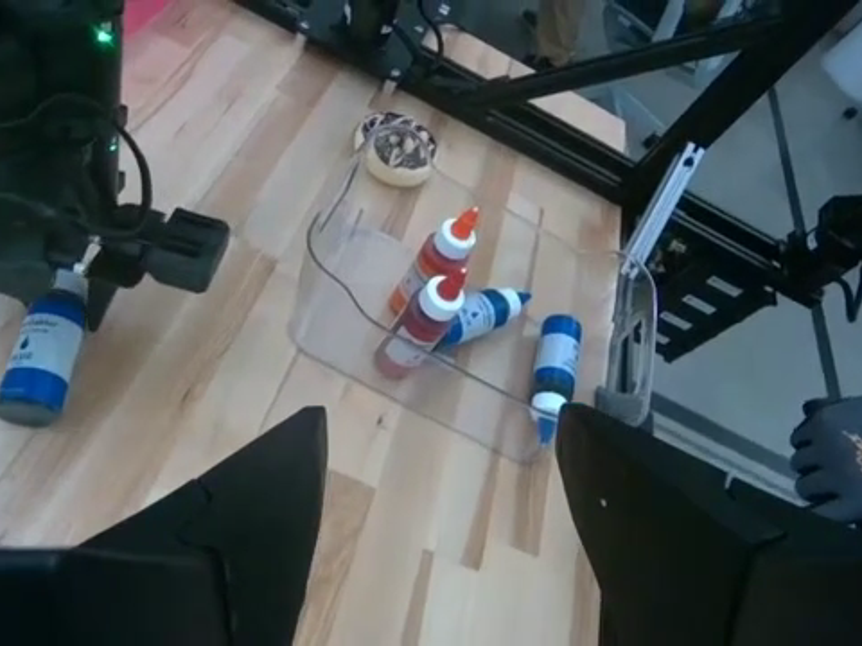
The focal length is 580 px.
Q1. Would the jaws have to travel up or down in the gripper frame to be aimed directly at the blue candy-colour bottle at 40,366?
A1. down

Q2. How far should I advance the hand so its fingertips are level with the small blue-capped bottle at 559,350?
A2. 354 millimetres

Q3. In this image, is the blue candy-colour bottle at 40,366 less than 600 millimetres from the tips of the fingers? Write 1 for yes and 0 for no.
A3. 1

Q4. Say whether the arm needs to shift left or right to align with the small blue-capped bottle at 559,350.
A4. right

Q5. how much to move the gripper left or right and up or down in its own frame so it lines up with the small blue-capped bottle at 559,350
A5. 124 millimetres to the right, 127 millimetres down

